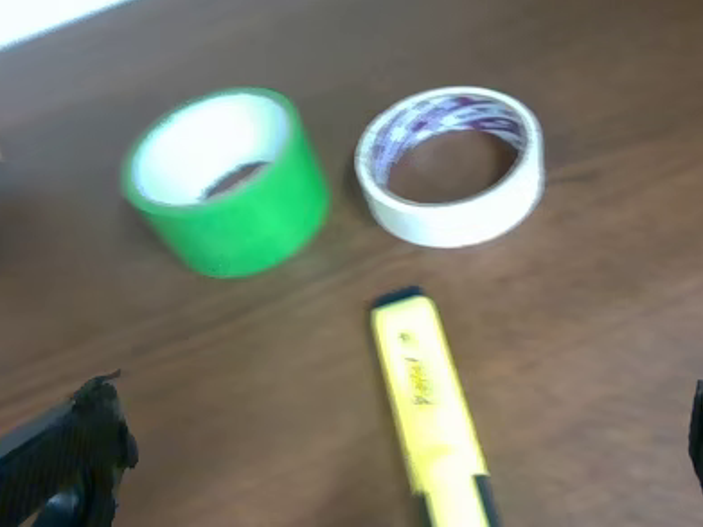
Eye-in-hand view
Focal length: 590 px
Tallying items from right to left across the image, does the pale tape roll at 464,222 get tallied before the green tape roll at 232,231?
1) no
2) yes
2

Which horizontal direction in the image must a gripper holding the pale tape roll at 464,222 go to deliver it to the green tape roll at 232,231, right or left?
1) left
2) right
1

